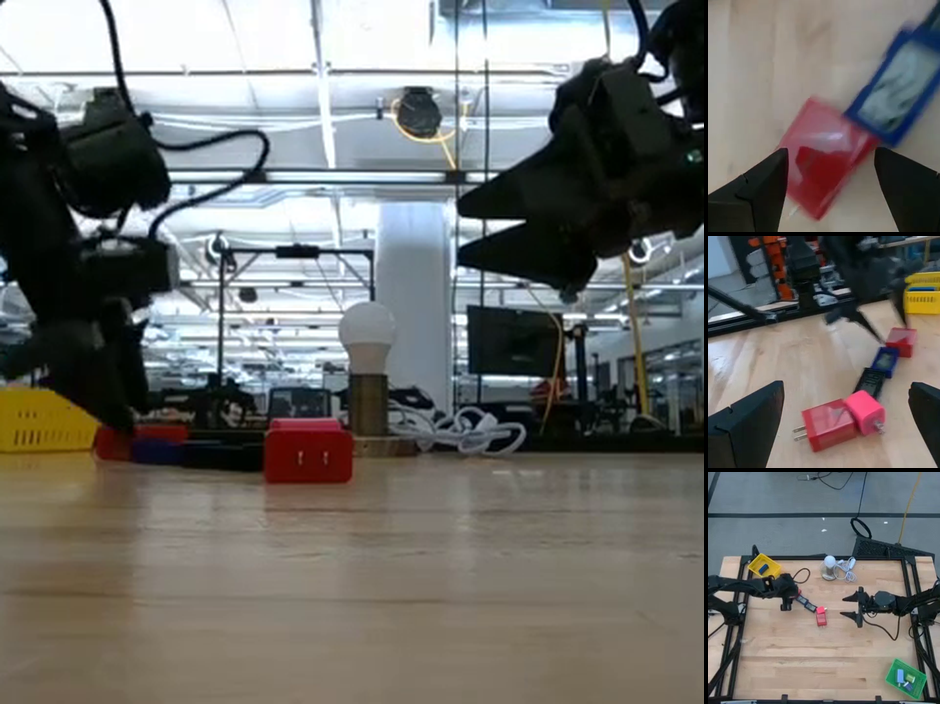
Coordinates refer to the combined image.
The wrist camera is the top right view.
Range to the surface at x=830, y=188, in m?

0.113 metres

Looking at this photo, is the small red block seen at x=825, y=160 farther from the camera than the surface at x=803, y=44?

nope

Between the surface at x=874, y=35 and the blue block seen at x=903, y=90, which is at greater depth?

the surface at x=874, y=35

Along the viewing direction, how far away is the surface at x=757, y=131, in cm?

16.2 centimetres

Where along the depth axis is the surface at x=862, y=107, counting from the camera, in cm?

12.4 centimetres

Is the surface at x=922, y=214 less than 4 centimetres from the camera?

nope

